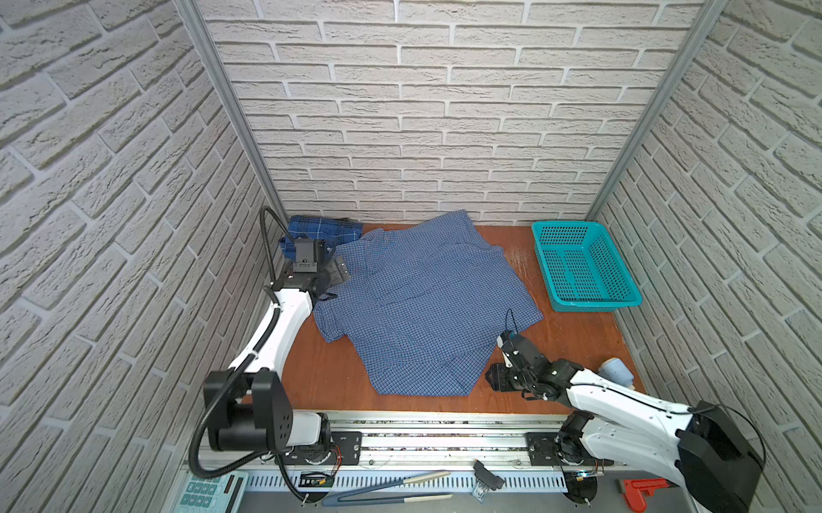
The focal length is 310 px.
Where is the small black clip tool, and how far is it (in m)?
(495, 482), 0.705 m
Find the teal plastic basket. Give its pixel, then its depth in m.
(582, 269), 1.127 m
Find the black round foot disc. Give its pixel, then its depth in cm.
(581, 490), 71.7 cm
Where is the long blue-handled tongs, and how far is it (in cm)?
(335, 501), 67.7 cm
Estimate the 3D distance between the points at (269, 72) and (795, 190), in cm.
118.3
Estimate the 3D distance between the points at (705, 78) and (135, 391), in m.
1.433
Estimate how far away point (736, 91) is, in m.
0.674
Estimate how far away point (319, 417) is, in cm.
66.1
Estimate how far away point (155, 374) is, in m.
0.645
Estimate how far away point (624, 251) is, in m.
1.042
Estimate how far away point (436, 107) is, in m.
0.917
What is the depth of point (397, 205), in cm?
119.8
